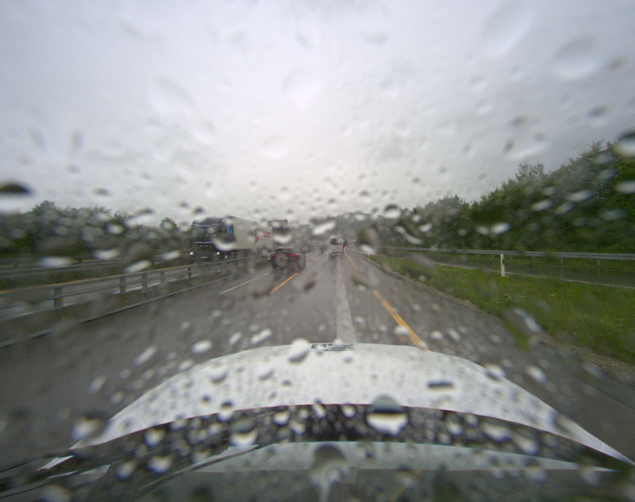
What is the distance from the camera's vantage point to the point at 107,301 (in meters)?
6.36

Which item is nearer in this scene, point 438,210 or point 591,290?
point 591,290

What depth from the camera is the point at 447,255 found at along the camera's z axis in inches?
1136

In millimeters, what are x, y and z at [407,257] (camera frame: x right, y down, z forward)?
(7560, 542, 21719)

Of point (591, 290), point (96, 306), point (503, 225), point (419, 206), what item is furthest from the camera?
point (419, 206)

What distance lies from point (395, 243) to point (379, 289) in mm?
51463

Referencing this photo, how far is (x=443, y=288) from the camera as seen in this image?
8.36 meters

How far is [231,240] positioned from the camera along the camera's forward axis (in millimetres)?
22980

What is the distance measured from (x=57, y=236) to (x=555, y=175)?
193 ft

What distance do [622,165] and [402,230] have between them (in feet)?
116

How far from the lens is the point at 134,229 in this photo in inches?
2053

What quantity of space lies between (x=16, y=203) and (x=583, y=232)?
191ft

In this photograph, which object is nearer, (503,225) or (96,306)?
(96,306)

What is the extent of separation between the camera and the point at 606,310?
587 centimetres

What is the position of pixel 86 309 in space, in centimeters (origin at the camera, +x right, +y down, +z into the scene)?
(-467, 116, 568)

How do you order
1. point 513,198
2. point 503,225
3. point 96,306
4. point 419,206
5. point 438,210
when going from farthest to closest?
point 419,206
point 438,210
point 503,225
point 513,198
point 96,306

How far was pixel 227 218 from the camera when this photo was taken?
24043 millimetres

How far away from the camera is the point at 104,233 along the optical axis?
1862 inches

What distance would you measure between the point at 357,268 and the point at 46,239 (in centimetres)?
4286

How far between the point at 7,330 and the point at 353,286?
8008 millimetres

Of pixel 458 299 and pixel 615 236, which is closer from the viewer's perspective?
pixel 458 299

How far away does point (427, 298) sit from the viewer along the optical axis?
23.8 ft

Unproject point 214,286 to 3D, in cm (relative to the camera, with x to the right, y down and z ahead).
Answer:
(-419, 143, 1121)
